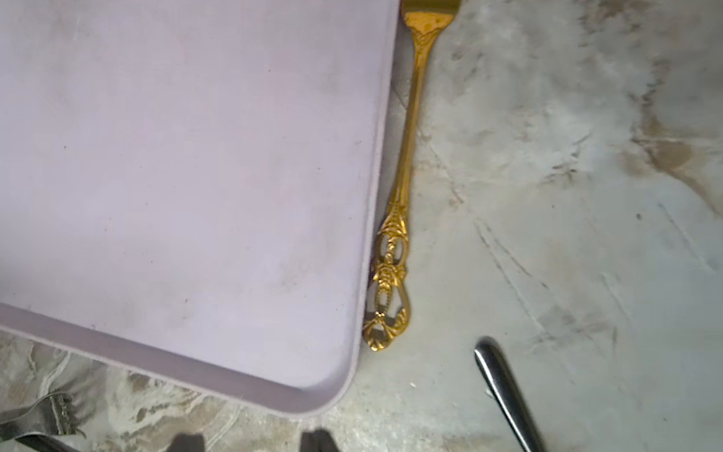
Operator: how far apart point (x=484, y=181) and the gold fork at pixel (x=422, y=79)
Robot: about 0.050 meters
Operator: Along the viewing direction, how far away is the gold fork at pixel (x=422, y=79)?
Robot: about 0.228 meters
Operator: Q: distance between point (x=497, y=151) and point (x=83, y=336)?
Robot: about 0.241 meters
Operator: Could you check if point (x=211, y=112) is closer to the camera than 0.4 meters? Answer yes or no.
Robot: yes
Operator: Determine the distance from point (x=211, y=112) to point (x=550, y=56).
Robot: about 0.158 meters
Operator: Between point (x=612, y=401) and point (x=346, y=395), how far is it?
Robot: about 0.111 meters
